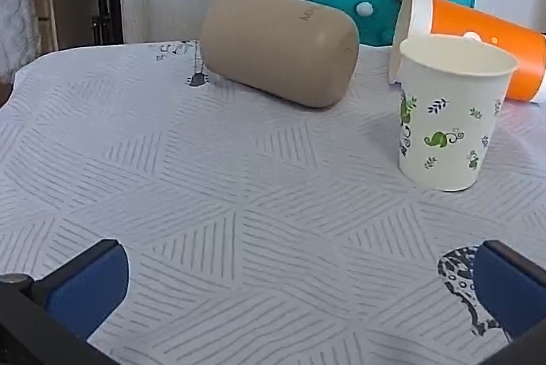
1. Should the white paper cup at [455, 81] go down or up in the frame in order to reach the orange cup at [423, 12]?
up
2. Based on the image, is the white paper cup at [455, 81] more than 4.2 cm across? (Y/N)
Y
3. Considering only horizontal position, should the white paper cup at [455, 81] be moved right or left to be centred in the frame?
left
